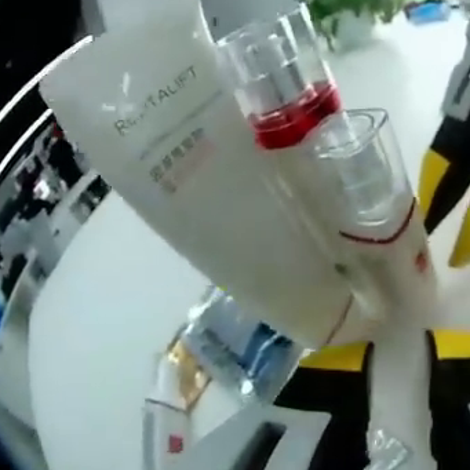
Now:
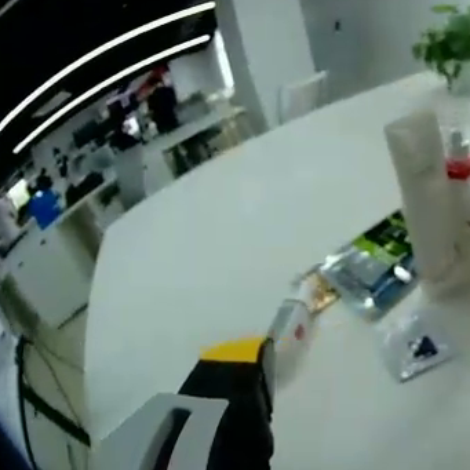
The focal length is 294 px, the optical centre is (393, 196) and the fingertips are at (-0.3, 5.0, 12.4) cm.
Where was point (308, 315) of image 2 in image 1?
[180, 415]
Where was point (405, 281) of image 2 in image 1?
[287, 339]
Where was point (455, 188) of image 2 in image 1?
[286, 169]
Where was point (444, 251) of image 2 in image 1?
[318, 283]
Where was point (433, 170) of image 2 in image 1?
[204, 142]
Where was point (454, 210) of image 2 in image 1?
[302, 212]
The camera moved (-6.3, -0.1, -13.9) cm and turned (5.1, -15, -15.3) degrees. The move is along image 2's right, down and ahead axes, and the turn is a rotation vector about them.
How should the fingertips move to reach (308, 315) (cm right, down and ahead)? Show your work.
In image 1: (180, 415)
Lens distortion: too large to triangulate
Depth by eye ≈ 28.3 cm
Right of the camera ≈ -9.1 cm
Down from the camera ≈ 12.7 cm
Offset = (right, down, depth) − fingertips = (-9.1, 12.7, 28.3) − (-0.3, 5.0, 12.4) = (-8.8, 7.7, 15.9) cm
Between the fingers? no
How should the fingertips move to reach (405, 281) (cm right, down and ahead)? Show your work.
In image 1: (287, 339)
Lens distortion: too large to triangulate
Depth by eye ≈ 31.7 cm
Right of the camera ≈ 1.3 cm
Down from the camera ≈ 9.5 cm
Offset = (right, down, depth) − fingertips = (1.3, 9.5, 31.7) − (-0.3, 5.0, 12.4) = (1.6, 4.5, 19.3) cm
Between the fingers? no
